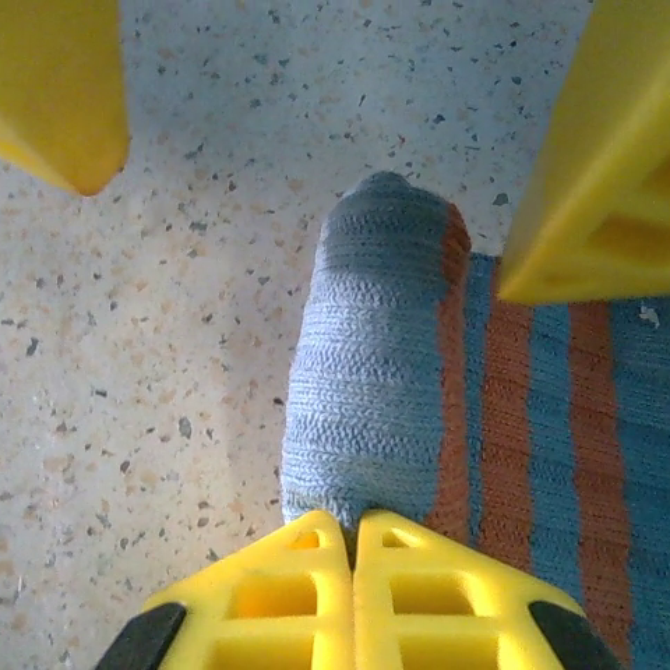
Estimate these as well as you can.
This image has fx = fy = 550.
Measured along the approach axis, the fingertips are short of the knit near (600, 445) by 2.5 centimetres.
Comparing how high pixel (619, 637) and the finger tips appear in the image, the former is lower.
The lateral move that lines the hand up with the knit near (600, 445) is 5.2 centimetres to the right.
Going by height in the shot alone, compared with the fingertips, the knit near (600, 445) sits higher.
